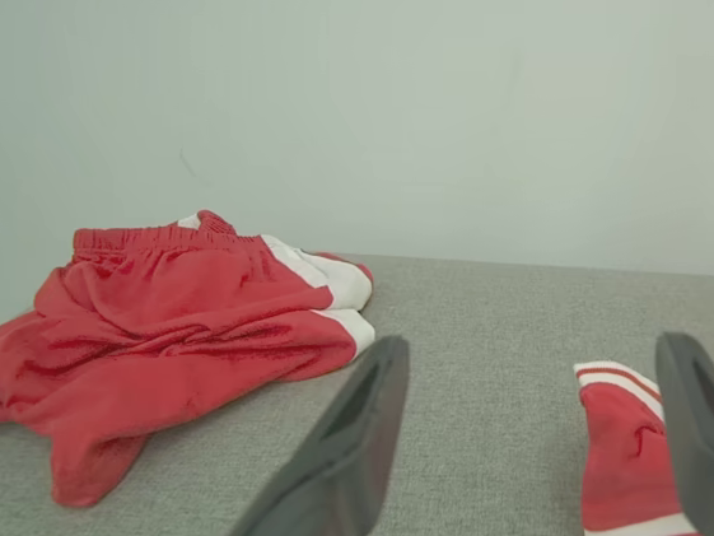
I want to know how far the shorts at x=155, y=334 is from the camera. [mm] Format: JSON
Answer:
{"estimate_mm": 332}
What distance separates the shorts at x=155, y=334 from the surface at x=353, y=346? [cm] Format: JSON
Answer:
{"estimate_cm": 9.4}
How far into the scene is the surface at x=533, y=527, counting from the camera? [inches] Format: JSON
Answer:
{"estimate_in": 8.8}
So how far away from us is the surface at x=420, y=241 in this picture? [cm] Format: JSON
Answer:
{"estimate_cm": 64.9}
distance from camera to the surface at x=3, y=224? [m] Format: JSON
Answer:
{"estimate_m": 0.751}
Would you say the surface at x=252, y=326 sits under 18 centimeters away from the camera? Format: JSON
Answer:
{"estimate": false}
